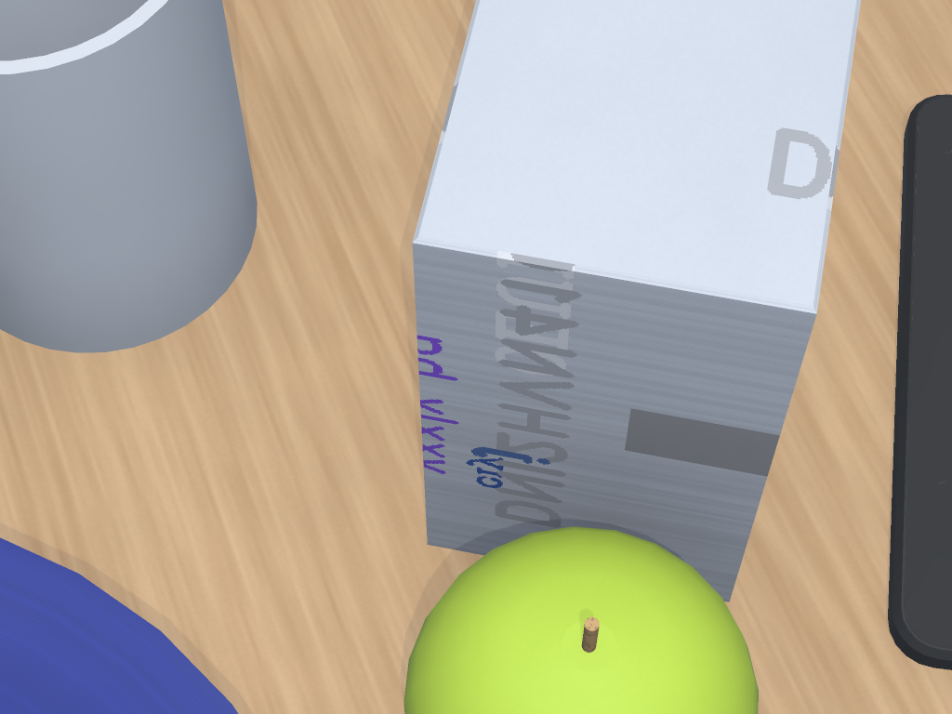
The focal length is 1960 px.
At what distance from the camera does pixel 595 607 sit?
1.118 feet

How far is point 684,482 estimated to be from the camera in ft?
1.183

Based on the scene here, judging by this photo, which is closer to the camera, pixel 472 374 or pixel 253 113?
pixel 472 374

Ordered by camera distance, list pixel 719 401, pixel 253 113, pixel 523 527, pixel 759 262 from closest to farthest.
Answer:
pixel 759 262 → pixel 719 401 → pixel 523 527 → pixel 253 113

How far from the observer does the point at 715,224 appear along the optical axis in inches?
12.15

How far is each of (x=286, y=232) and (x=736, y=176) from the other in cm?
16.1

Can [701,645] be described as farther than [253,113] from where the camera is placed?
No

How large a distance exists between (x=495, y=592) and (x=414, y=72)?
16.7cm

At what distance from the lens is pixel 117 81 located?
35.8 cm

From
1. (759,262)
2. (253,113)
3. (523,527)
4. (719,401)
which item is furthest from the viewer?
(253,113)

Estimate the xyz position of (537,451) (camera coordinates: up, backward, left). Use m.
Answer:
(-0.017, -0.362, -0.011)

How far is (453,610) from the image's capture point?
351 millimetres

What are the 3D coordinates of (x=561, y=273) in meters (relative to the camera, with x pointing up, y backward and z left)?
(0.013, -0.307, -0.013)

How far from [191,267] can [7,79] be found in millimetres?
83

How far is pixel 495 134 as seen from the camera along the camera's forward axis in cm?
31.7

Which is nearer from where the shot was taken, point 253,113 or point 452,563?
point 452,563

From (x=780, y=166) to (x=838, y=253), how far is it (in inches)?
5.40

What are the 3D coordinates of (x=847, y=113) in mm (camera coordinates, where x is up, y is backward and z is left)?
(58, -466, -88)

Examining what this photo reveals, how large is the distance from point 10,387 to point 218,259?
0.175 feet

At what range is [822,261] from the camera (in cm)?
30.6

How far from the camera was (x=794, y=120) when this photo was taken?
318mm

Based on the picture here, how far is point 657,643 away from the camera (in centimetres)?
33.8
